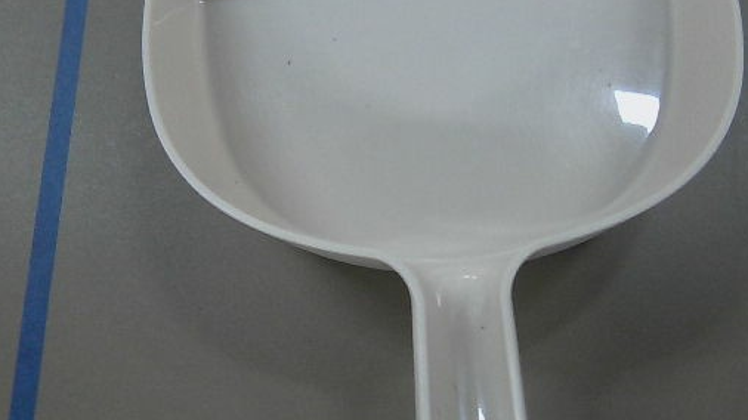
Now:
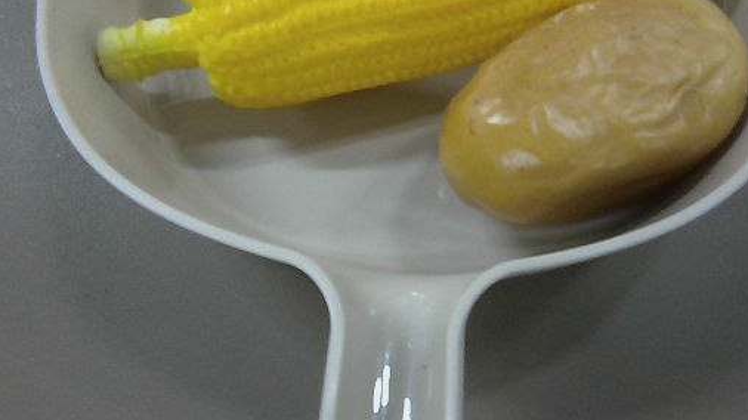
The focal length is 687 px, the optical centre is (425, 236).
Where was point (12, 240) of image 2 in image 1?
[122, 269]
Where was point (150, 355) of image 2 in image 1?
[241, 356]
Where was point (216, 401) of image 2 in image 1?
[297, 389]
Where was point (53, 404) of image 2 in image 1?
[165, 400]
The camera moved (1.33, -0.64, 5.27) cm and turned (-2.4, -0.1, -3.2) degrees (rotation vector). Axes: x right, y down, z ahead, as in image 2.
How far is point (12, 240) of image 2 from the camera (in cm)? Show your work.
In image 1: (122, 269)
Lens distortion: small
Without the rotation = (122, 269) rotated by (2.4, 0.1, 3.2) degrees = (123, 223)
Parallax in x = 123 - 12 = 111 px
Pixels from centre = 123 - 425 = -302 px
Depth = (focal length * move right - pixels from centre * move ahead) / parallax = (687 * 1.33 - (-302) * 5.27) / 111 = (913.71 - (-1591.54)) / 111 = 2505.25 / 111 = 22.6 cm
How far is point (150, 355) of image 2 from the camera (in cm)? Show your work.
In image 1: (241, 356)
Lens distortion: small
Without the rotation = (241, 356) rotated by (2.4, 0.1, 3.2) degrees = (238, 316)
Parallax in x = 238 - 150 = 88 px
Pixels from centre = 238 - 425 = -187 px
Depth = (focal length * move right - pixels from centre * move ahead) / parallax = (687 * 1.33 - (-187) * 5.27) / 88 = (913.71 - (-985.49)) / 88 = 1899.2 / 88 = 21.6 cm
